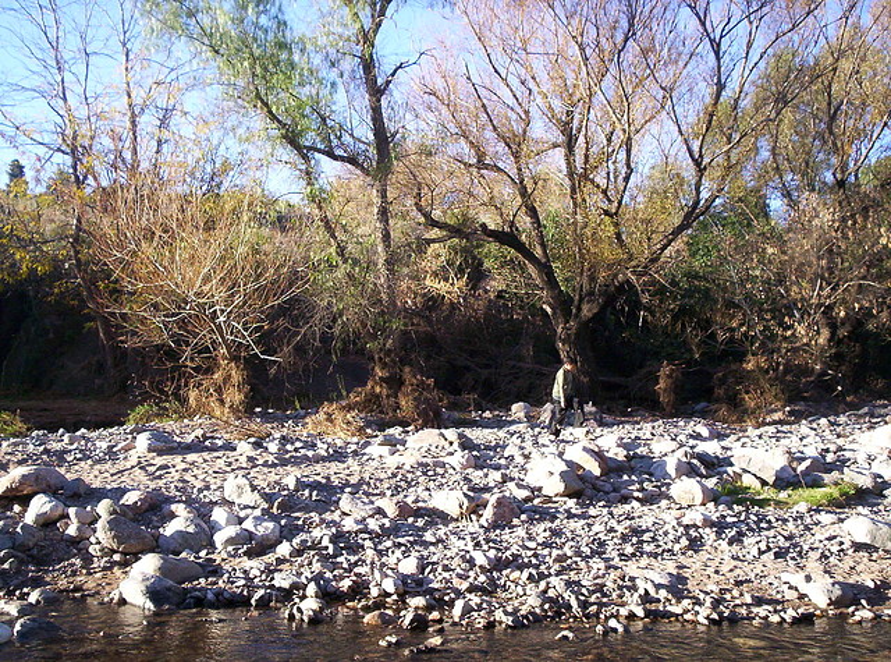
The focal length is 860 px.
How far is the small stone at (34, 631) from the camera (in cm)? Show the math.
Edge pixels: (13, 629), (60, 629)
Actual size ≈ 34.6 cm
Size in the image = 60 - 13 = 47 px
Distance from the camera = focal length · actual size / size in the image = 860 · 34.6 / 47 = 633.1 cm
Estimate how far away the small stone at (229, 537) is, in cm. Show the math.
Edge pixels: (213, 542), (249, 533)
Actual size ≈ 34.0 cm
Size in the image = √((249 - 213)² + (542 - 533)²) = 37 px
Distance from the camera = focal length · actual size / size in the image = 860 · 34.0 / 37 = 790.3 cm
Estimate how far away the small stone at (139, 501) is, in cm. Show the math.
Edge pixels: (119, 502), (159, 502)
Actual size ≈ 41.2 cm
Size in the image = 159 - 119 = 40 px
Distance from the camera = focal length · actual size / size in the image = 860 · 41.2 / 40 = 885.8 cm
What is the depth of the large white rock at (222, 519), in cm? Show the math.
Edge pixels: (209, 524), (236, 515)
Actual size ≈ 27.9 cm
Size in the image = √((236 - 209)² + (524 - 515)²) = 28 px
Distance from the camera = focal length · actual size / size in the image = 860 · 27.9 / 28 = 856.9 cm
